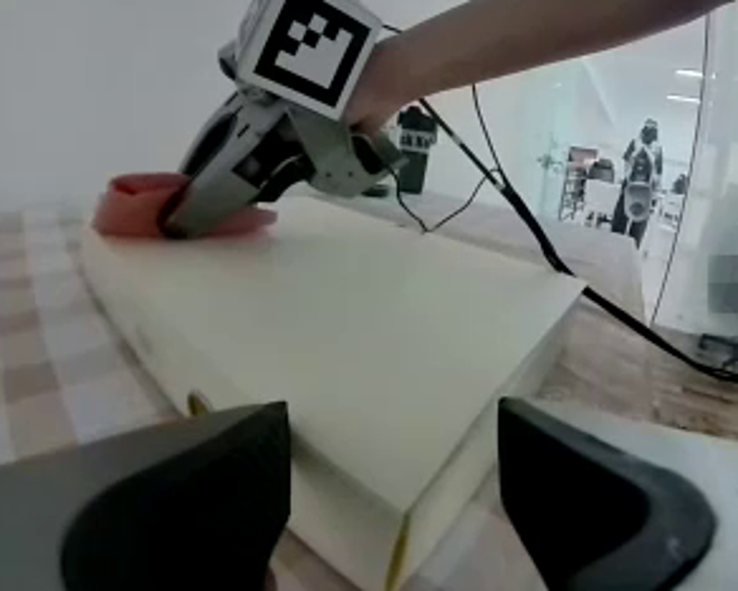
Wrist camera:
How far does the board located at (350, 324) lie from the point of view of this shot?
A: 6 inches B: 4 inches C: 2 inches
A: 6 inches

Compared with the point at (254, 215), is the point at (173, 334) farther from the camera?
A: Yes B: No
B: No

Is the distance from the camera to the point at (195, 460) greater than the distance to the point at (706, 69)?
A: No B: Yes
A: No

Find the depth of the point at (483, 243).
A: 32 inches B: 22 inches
B: 22 inches

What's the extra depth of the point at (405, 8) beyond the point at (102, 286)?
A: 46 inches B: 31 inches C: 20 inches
C: 20 inches

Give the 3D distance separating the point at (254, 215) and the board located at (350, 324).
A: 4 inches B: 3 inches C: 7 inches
C: 7 inches

